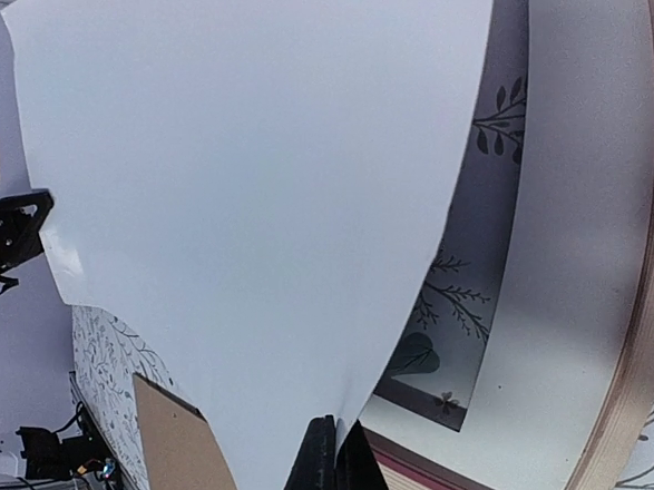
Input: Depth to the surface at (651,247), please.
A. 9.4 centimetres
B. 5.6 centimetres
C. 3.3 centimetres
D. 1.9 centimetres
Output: A.
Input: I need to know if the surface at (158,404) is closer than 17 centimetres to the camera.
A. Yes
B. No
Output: B.
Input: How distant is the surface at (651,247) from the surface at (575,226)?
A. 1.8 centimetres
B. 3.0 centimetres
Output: B.
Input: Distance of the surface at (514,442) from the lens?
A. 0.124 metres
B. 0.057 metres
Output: A.
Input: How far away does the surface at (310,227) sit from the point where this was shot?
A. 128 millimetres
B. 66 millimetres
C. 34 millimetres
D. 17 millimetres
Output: A.
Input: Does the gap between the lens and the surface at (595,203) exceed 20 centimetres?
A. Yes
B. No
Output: B.
